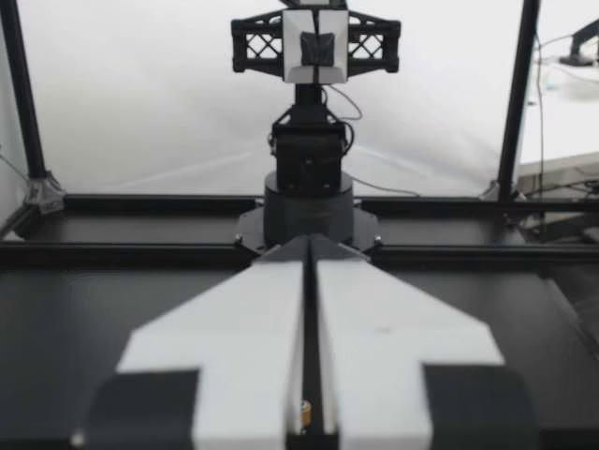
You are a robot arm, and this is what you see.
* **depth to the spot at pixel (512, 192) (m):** 0.928
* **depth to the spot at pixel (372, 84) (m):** 0.901
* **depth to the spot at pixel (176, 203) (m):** 0.908
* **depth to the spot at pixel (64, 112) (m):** 0.901
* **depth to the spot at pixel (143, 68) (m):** 0.881
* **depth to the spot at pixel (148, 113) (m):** 0.912
